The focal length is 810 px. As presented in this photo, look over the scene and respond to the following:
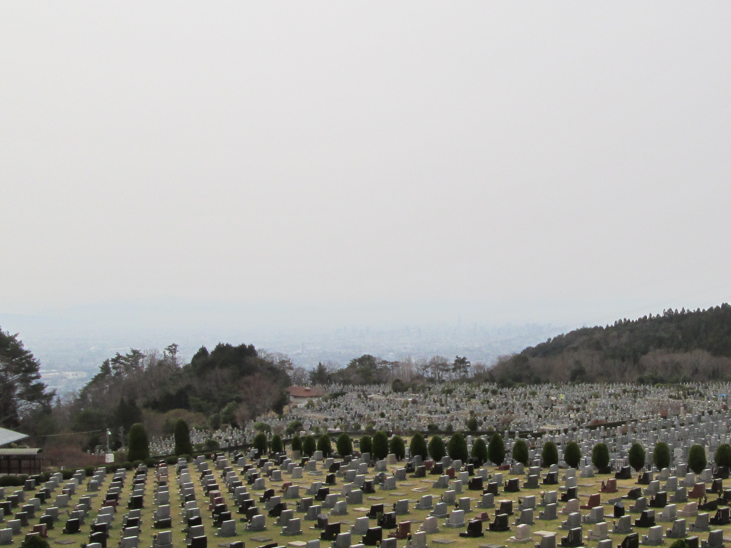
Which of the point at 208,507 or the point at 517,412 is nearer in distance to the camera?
the point at 208,507

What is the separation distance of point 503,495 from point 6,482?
1814 cm

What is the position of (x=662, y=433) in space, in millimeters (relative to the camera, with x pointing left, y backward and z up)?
(-13471, -34916, -7261)

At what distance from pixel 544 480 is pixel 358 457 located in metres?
9.33

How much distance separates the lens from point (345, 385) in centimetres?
7965

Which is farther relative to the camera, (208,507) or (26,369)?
(26,369)

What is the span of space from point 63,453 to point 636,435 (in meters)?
28.6

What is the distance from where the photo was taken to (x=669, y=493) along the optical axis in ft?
74.2

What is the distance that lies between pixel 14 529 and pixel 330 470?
36.5 ft

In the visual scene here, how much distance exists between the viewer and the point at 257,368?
7695cm

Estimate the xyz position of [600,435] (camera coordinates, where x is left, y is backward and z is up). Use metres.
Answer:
(-10.95, -36.21, -7.56)

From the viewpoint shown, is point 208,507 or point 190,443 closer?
point 208,507

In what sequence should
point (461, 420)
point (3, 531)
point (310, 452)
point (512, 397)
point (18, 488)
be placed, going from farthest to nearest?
point (512, 397) > point (461, 420) > point (310, 452) > point (18, 488) > point (3, 531)

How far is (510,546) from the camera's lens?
17464 millimetres

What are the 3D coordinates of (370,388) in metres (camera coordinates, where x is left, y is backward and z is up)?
(-0.59, -75.69, -10.79)

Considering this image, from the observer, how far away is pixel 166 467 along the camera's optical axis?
112ft

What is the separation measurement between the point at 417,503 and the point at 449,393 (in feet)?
136

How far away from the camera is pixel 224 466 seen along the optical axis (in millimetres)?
34057

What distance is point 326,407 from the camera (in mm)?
59482

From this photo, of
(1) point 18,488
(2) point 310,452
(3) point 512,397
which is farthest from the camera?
(3) point 512,397

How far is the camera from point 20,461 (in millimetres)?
34655

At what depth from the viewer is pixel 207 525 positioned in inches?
841

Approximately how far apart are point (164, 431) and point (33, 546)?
151ft
